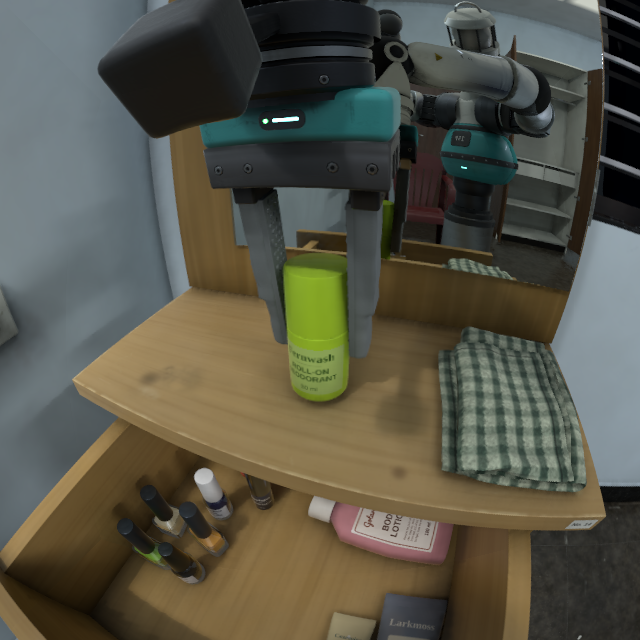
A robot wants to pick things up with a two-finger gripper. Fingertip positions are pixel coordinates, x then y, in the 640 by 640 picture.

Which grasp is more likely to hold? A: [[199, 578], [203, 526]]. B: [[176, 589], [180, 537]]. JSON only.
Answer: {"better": "B", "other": "slips"}

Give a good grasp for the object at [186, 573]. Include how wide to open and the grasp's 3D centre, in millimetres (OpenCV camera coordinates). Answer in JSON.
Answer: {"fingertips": [[167, 579], [196, 547]], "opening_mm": 41, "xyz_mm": [-115, 203, 199]}

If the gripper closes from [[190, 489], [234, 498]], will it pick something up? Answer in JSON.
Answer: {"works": true}

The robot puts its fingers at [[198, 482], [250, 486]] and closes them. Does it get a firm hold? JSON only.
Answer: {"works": false, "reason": "blocked"}

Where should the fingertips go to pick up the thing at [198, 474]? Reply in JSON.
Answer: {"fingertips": [[187, 490], [238, 497]]}

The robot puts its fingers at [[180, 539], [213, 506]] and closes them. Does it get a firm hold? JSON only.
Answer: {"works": true}

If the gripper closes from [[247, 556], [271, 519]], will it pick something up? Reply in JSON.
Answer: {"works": false, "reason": "misses"}

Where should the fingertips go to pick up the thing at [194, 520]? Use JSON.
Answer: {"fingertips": [[187, 542], [216, 512]]}

